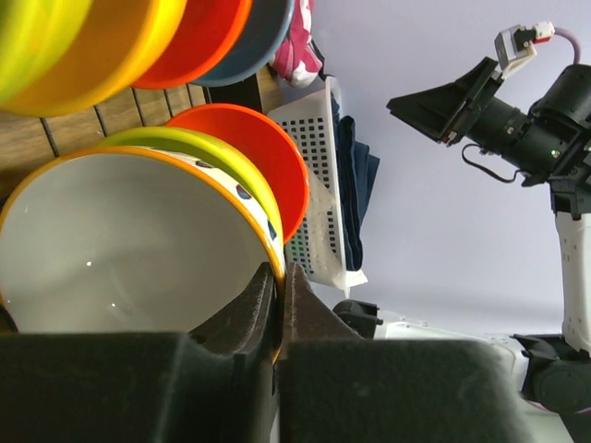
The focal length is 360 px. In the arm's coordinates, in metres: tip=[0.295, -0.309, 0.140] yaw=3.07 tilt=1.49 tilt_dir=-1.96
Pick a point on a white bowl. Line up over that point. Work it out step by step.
White bowl: pixel (124, 237)
Going straight down, the gripper lands at: (201, 276)
Gap right in the picture ≈ -0.015 m
Gap up in the picture ≈ 0.015 m
Picture right, in the arm's axes = (cos(yaw), sin(yaw)) = (cos(3.07), sin(3.07)) = (-0.997, 0.072)
Picture up, in the arm's axes = (-sin(yaw), cos(yaw)) = (-0.072, -0.997)
Move = gap right · picture right + gap up · picture up = -0.015 · (-0.997, 0.072) + 0.015 · (-0.072, -0.997) = (0.014, -0.016) m
Target = tip + move = (0.295, -0.309) + (0.014, -0.016) = (0.309, -0.325) m
Distance to move = √(0.014² + (-0.016)²) = 0.021 m
Already lined up (within 0.02 m)? 0.021 ≥ 0.02, so no
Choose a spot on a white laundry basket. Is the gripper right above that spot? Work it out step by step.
White laundry basket: pixel (317, 246)
Going straight down, the gripper lands at: (201, 276)
Gap right in the picture ≈ 0.399 m
Gap up in the picture ≈ 0.139 m
Picture right, in the arm's axes = (cos(yaw), sin(yaw)) = (cos(3.07), sin(3.07)) = (-0.997, 0.072)
Picture up, in the arm's axes = (-sin(yaw), cos(yaw)) = (-0.072, -0.997)
Move = gap right · picture right + gap up · picture up = 0.399 · (-0.997, 0.072) + 0.139 · (-0.072, -0.997) = (-0.408, -0.110) m
Target = tip + move = (0.295, -0.309) + (-0.408, -0.110) = (-0.113, -0.419) m
Distance to move = √((-0.408)² + (-0.110)²) = 0.423 m
Lined up (within 0.02 m)? 0.423 ≥ 0.02, so no
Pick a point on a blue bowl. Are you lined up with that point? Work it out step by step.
Blue bowl: pixel (270, 18)
Going straight down, the gripper lands at: (201, 276)
Gap right in the picture ≈ 0.017 m
Gap up in the picture ≈ 0.169 m
Picture right, in the arm's axes = (cos(yaw), sin(yaw)) = (cos(3.07), sin(3.07)) = (-0.997, 0.072)
Picture up, in the arm's axes = (-sin(yaw), cos(yaw)) = (-0.072, -0.997)
Move = gap right · picture right + gap up · picture up = 0.017 · (-0.997, 0.072) + 0.169 · (-0.072, -0.997) = (-0.029, -0.167) m
Target = tip + move = (0.295, -0.309) + (-0.029, -0.167) = (0.266, -0.476) m
Distance to move = √((-0.029)² + (-0.167)²) = 0.169 m
Lined up (within 0.02 m)? 0.169 ≥ 0.02, so no
